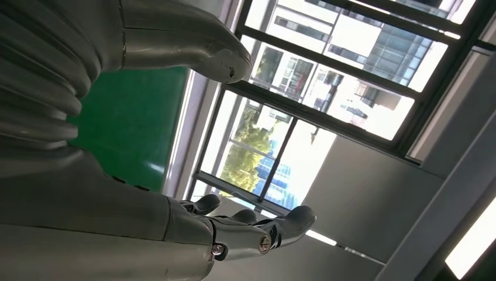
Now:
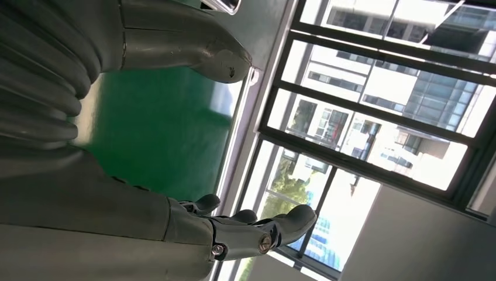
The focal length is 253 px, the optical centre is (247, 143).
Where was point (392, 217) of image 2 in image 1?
[344, 164]
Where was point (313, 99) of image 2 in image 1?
[278, 48]
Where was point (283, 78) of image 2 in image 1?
[247, 24]
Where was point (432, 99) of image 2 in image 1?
[392, 52]
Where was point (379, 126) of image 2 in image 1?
[341, 77]
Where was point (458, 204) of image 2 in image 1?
[400, 152]
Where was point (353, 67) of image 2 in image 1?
[320, 14]
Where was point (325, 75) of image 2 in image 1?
[293, 22]
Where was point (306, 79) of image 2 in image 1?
[272, 25]
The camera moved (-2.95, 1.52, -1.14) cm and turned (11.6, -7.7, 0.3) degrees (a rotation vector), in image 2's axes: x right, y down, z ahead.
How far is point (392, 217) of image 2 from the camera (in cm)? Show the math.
In image 1: (344, 164)
Lens distortion: small
With the camera's turn undone = (344, 164) rotated by (-11.6, 7.7, -0.3) degrees = (391, 220)
Disparity in y = 220 − 217 = 3 px, too small to triangulate
Estimated depth ≈ 283.2 cm
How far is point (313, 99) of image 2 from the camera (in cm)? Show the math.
In image 1: (278, 48)
Lens distortion: small
With the camera's turn undone = (278, 48) rotated by (-11.6, 7.7, -0.3) degrees = (310, 101)
Disparity in x = 310 − 313 = -3 px, too small to triangulate
Estimated depth ≈ 327.1 cm
